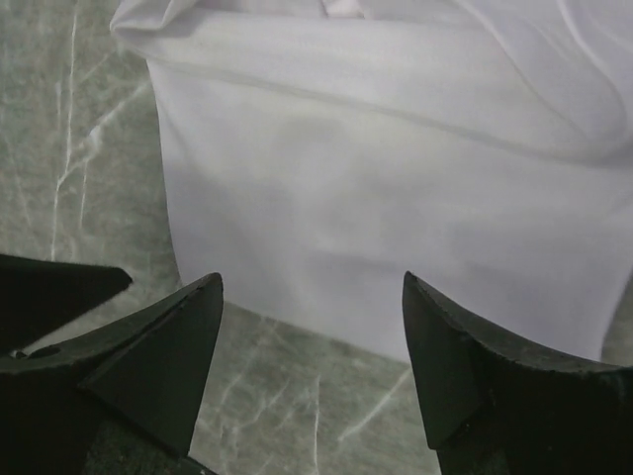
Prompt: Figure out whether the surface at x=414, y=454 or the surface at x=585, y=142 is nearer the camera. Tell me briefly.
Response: The surface at x=585, y=142 is closer to the camera.

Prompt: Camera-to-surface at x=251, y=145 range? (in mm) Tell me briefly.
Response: That's 213 mm.

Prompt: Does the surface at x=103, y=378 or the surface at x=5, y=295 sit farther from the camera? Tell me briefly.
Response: The surface at x=5, y=295 is the farther one.

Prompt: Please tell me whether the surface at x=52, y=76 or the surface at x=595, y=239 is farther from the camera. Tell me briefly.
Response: The surface at x=52, y=76, it's more distant.

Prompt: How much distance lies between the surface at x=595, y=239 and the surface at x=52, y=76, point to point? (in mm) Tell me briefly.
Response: approx 337 mm

